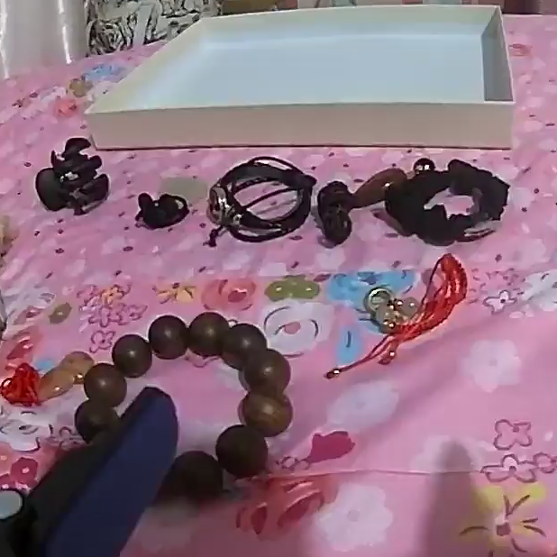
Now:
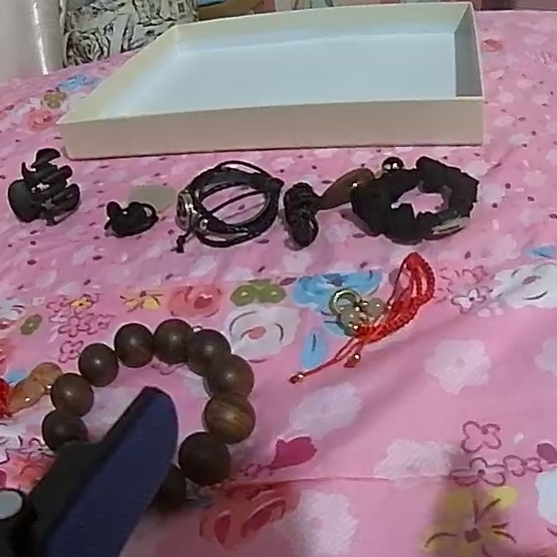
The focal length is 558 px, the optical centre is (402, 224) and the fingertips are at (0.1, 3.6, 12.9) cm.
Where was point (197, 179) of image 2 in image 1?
[230, 174]
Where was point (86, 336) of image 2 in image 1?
[119, 327]
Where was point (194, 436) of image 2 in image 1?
[231, 429]
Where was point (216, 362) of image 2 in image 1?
[253, 356]
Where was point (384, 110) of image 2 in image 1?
[413, 111]
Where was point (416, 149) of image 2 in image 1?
[447, 151]
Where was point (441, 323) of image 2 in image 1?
[474, 323]
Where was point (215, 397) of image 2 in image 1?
[254, 391]
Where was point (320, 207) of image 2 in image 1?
[354, 206]
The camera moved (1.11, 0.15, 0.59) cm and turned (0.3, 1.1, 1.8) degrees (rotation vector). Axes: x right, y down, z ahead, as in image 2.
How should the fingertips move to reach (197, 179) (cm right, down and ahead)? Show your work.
In image 1: (230, 174)
Lens distortion: too large to triangulate
Depth ≈ 32.2 cm
Right of the camera ≈ -12.4 cm
Down from the camera ≈ -2.7 cm
Offset = (right, down, depth) − fingertips = (-12.4, -2.7, 32.2) − (0.1, 3.6, 12.9) = (-12.5, -6.3, 19.3) cm
Between the fingers? no
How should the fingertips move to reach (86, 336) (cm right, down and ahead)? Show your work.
In image 1: (119, 327)
Lens distortion: too large to triangulate
Depth ≈ 23.5 cm
Right of the camera ≈ -15.3 cm
Down from the camera ≈ 5.4 cm
Offset = (right, down, depth) − fingertips = (-15.3, 5.4, 23.5) − (0.1, 3.6, 12.9) = (-15.4, 1.8, 10.6) cm
Between the fingers? no
